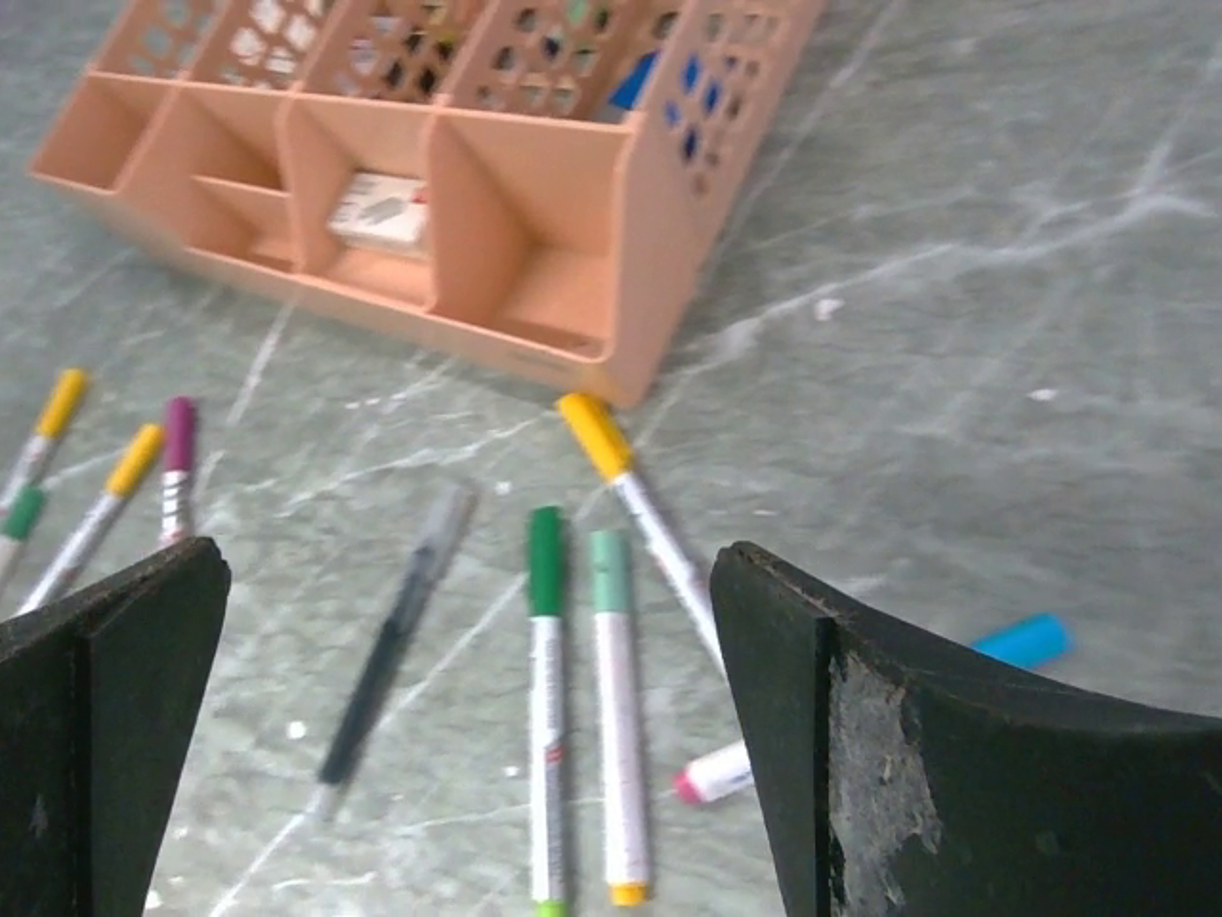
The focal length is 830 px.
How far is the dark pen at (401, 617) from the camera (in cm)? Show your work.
Physical size ≈ 14.1 cm
Edge pixels: (313, 812), (462, 486)
Size in pixels = √((462 - 313)² + (812 - 486)²) = 358 px
Distance = focal length · physical size / size in pixels = 830 · 14.1 / 358 = 32.7 cm
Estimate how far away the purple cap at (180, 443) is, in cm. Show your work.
Physical size ≈ 3.9 cm
Edge pixels: (179, 471), (182, 398)
Size in pixels = √((182 - 179)² + (471 - 398)²) = 73 px
Distance = focal length · physical size / size in pixels = 830 · 3.9 / 73 = 44.3 cm
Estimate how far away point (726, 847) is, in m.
0.259
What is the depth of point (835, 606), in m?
0.104
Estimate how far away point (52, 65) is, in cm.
64.6
